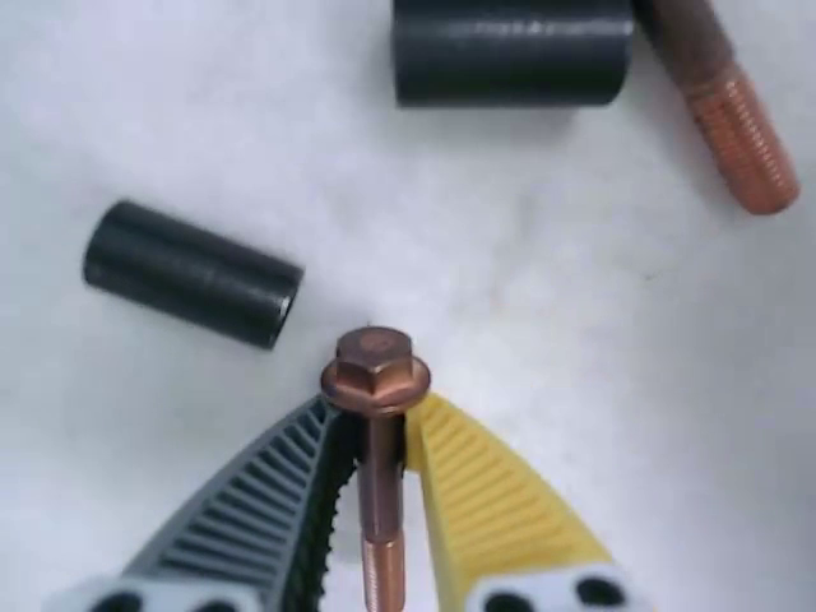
The length of the loose sleeve is what?
[1] 20 mm
[2] 61 mm
[3] 35 mm
[4] 108 mm
-> [3]
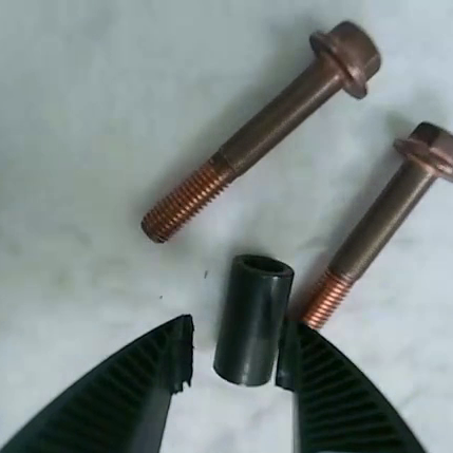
The length of the black sleeve is what?
[1] 81 mm
[2] 8 mm
[3] 38 mm
[4] 18 mm
-> [3]
